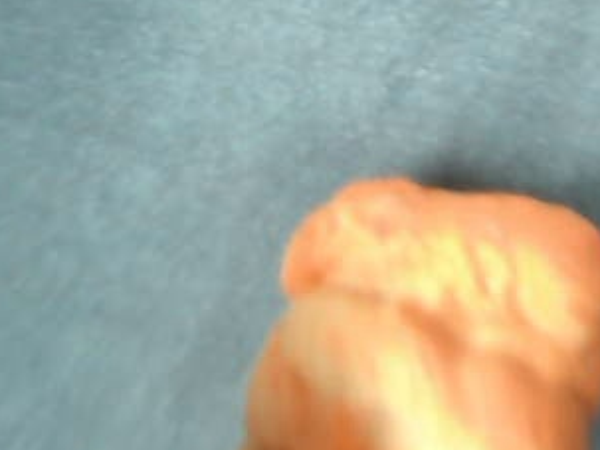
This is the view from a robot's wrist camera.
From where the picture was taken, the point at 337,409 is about 5 in away.
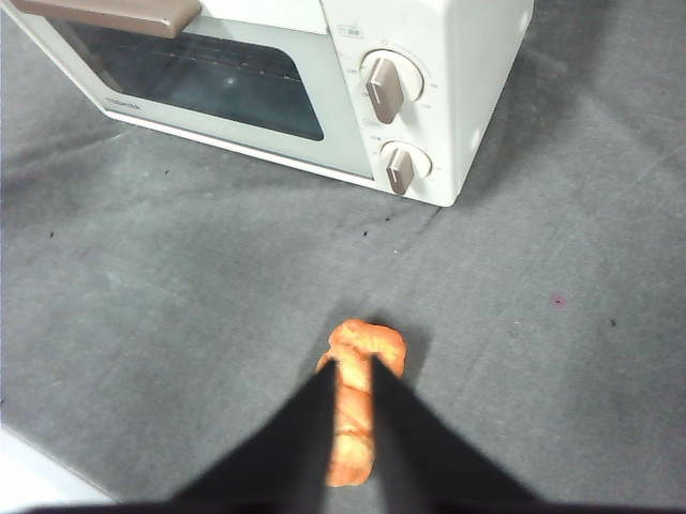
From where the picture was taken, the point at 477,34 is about 11 in away.
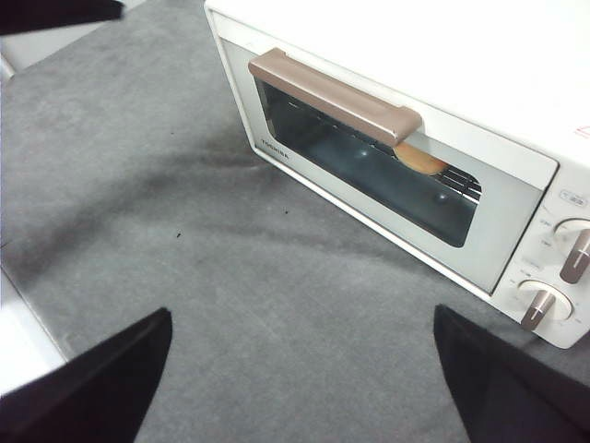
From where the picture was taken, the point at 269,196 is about 19 in away.
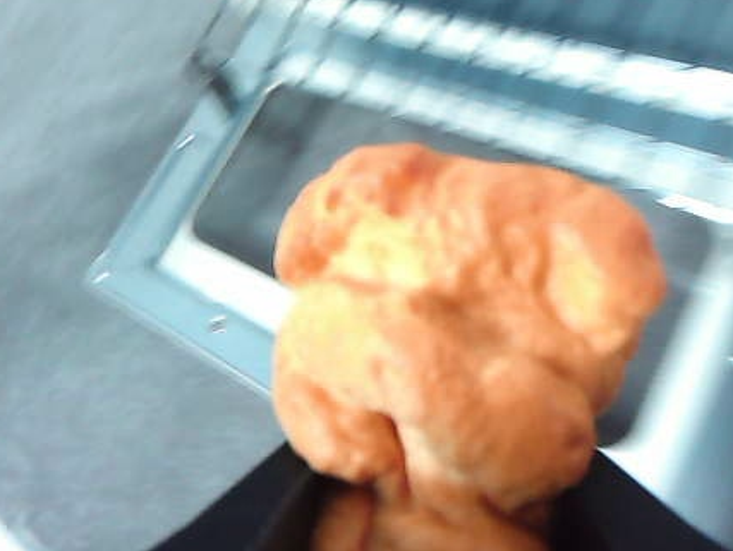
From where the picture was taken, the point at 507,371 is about 3 in away.
